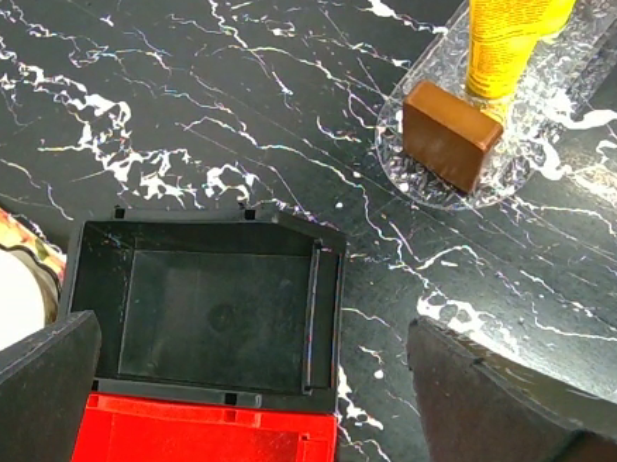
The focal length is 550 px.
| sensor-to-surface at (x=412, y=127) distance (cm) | 36.8 |
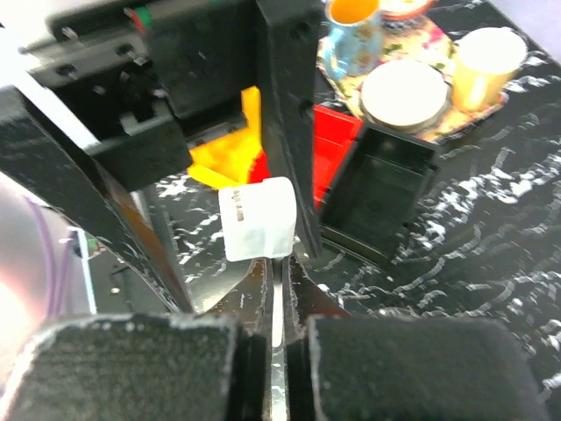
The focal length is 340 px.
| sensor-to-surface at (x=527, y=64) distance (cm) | 56.6 |
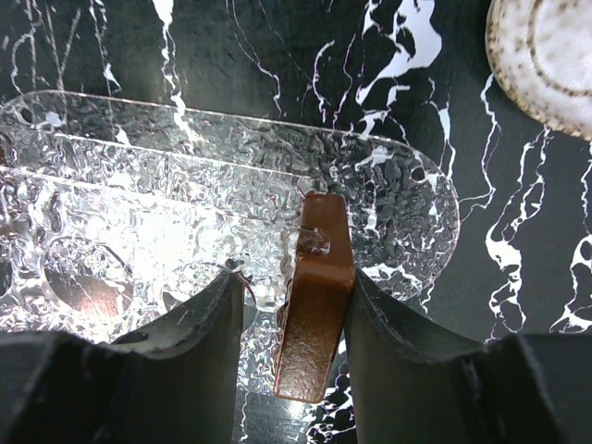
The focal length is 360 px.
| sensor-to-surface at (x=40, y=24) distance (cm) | 19.0 |
